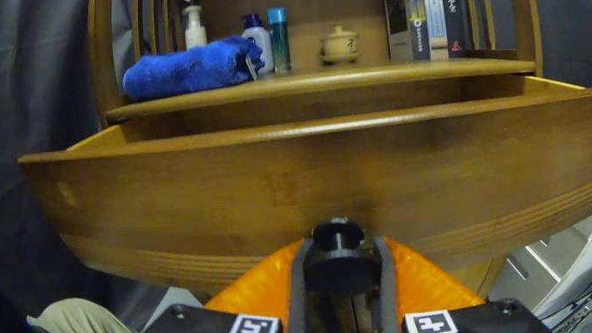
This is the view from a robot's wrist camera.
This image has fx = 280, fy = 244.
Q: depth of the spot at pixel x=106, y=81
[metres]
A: Approximately 0.300 meters.
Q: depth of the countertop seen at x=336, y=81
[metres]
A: Approximately 0.265 meters.
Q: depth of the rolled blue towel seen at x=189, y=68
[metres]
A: Approximately 0.304 meters.
